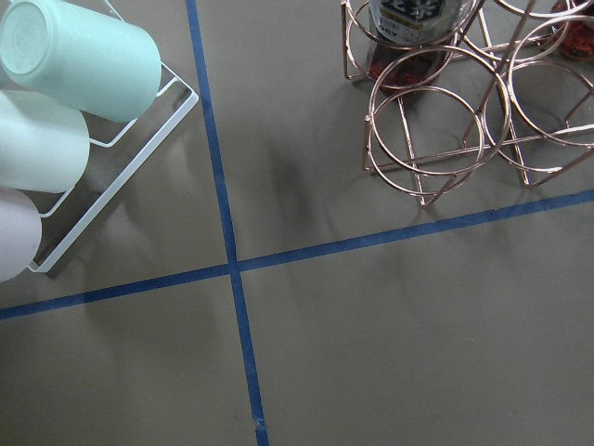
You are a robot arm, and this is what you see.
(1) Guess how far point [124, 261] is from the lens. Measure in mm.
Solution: About 405 mm from the camera.
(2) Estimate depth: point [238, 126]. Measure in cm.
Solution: I'd say 40.9 cm.
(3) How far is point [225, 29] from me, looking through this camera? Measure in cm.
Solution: Roughly 42.6 cm.
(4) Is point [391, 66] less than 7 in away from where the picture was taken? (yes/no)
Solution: no
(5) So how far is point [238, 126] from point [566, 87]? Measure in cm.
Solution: It comes to 29.5 cm.
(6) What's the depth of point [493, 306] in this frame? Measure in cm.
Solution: The camera is 35.8 cm from point [493, 306].
